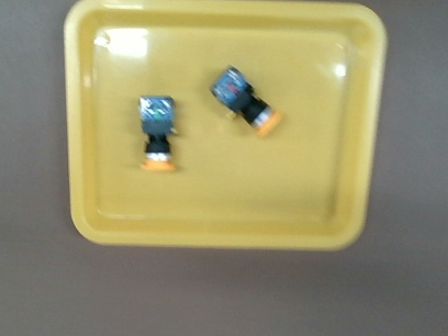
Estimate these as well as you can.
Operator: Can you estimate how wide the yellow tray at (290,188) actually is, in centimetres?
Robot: 33.5 centimetres.
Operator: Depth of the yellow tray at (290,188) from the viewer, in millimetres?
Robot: 501 millimetres.
